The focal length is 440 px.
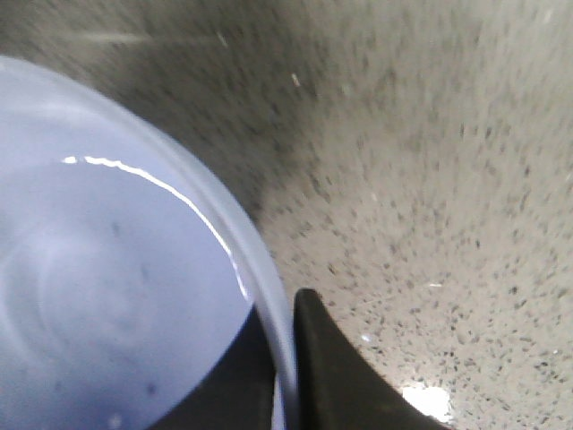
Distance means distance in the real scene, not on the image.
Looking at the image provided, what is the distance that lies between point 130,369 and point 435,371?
0.117 metres

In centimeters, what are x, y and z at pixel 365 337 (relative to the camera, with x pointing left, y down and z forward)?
(-3.1, 5.4, 17.9)

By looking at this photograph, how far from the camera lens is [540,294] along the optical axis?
0.566 ft

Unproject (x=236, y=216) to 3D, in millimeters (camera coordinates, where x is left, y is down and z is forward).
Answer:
(20, 4, 164)

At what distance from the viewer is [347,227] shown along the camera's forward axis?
176 millimetres

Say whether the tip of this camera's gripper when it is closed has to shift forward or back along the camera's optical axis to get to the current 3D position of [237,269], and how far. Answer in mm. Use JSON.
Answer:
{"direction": "forward", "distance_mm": 29}

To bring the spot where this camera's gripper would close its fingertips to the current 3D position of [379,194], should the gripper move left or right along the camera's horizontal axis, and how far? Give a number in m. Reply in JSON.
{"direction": "right", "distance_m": 0.035}

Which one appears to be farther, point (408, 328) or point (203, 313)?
point (408, 328)

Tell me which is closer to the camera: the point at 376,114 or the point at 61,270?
the point at 61,270

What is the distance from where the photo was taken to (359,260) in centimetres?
17.7

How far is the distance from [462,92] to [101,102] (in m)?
0.138

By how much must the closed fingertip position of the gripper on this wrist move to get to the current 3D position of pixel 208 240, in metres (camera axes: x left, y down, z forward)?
(0.028, -0.020, 0.030)

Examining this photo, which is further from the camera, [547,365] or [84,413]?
[547,365]

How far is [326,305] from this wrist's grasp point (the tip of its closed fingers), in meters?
0.064

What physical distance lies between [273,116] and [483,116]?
0.081m

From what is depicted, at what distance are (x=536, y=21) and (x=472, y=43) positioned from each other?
0.025m

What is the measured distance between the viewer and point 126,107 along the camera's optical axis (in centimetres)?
17.6

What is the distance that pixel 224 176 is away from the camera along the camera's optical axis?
17.7 centimetres

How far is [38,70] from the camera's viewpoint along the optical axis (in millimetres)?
172

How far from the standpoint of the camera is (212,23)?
0.173 m

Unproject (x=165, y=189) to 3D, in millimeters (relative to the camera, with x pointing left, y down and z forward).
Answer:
(41, -5, 145)

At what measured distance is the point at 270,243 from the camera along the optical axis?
179 millimetres

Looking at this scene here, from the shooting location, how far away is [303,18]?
0.565 feet

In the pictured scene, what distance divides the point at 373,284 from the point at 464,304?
36 mm

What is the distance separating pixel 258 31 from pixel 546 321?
160 millimetres
